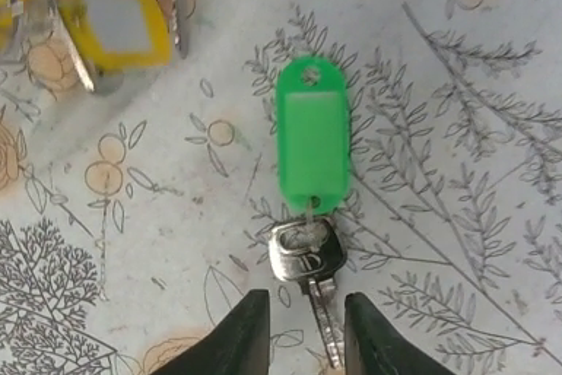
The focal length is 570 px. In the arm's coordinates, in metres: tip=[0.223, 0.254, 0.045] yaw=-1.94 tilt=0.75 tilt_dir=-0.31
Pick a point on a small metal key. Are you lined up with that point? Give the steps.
Small metal key: pixel (305, 247)
Where the gripper would land if it went straight down: (314, 278)
Gap right in the image ≈ -0.003 m
Gap up in the image ≈ 0.010 m
Image right, in the arm's axes = (cos(yaw), sin(yaw)) = (cos(-1.94), sin(-1.94)) = (-0.361, -0.933)
Image up, in the arm's axes = (-sin(yaw), cos(yaw)) = (0.933, -0.361)
Move = gap right × image right + gap up × image up = -0.003 × (-0.361, -0.933) + 0.010 × (0.933, -0.361) = (0.010, -0.001) m
Goal = tip + move = (0.223, 0.254) + (0.010, -0.001) = (0.233, 0.253) m
Distance to move = √(0.010² + (-0.001)²) = 0.010 m
Lined up (within 0.02 m)? 0.010 < 0.02, so yes
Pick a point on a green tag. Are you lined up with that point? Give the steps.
Green tag: pixel (311, 104)
Where the gripper would land if it went straight down: (314, 278)
Gap right in the image ≈ 0.000 m
Gap up in the image ≈ 0.055 m
Image right, in the arm's axes = (cos(yaw), sin(yaw)) = (cos(-1.94), sin(-1.94)) = (-0.361, -0.933)
Image up, in the arm's axes = (-sin(yaw), cos(yaw)) = (0.933, -0.361)
Move = gap right × image right + gap up × image up = 0.000 × (-0.361, -0.933) + 0.055 × (0.933, -0.361) = (0.051, -0.020) m
Goal = tip + move = (0.223, 0.254) + (0.051, -0.020) = (0.274, 0.234) m
Distance to move = √(0.051² + (-0.020)²) = 0.055 m
Lined up (within 0.02 m)? 0.055 ≥ 0.02, so no
